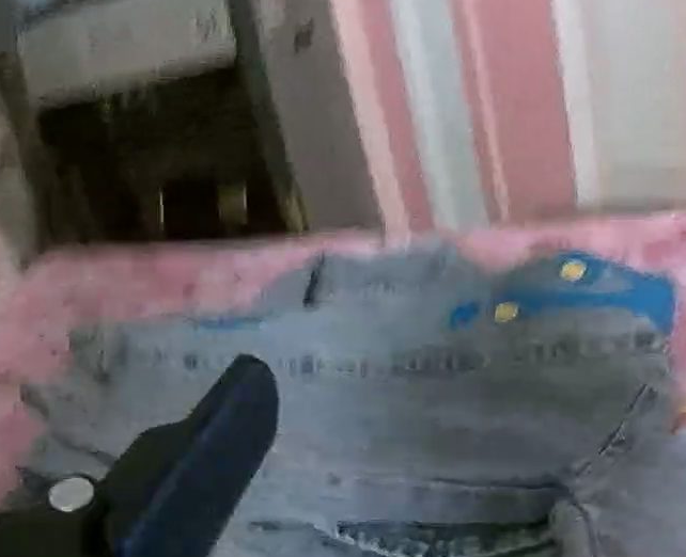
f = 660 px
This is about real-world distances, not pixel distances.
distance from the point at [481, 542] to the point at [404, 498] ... 4.4 cm
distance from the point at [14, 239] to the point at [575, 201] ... 88.2 cm
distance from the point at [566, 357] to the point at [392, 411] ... 9.3 cm
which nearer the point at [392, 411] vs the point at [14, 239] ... the point at [392, 411]
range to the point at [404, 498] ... 30.6 cm
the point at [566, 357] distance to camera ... 31.5 cm
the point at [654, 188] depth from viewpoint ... 93.6 cm
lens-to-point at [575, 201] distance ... 99.5 cm
